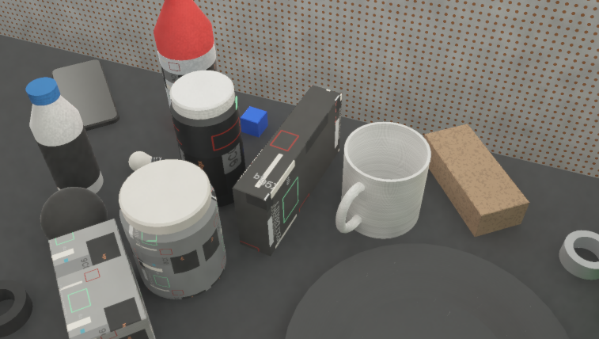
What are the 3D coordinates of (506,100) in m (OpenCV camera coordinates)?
(0.369, -0.124, 1.075)

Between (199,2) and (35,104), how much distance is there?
637 mm

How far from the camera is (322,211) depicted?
67.5 centimetres

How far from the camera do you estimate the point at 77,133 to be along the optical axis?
63.6 centimetres

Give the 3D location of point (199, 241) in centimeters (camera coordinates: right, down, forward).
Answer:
(-9.1, 6.5, 54.2)

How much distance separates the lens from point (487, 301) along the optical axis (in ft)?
1.903

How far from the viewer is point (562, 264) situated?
2.031 feet

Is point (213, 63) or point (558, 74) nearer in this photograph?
point (213, 63)

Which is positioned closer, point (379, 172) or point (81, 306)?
point (81, 306)

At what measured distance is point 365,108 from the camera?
1.209 metres

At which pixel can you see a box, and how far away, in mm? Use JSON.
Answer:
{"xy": [287, 170], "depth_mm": 595}

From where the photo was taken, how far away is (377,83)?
1.154 m

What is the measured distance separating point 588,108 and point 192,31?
28.08 inches

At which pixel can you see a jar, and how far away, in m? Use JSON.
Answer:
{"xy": [210, 128], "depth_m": 0.590}

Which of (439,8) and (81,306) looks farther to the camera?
(439,8)

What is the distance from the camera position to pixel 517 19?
0.964m

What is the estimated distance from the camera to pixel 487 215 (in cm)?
62.4

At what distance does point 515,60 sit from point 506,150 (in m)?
0.202

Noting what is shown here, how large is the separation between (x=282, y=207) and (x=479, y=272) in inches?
8.19

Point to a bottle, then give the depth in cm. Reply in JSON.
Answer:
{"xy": [62, 138], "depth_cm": 62.4}
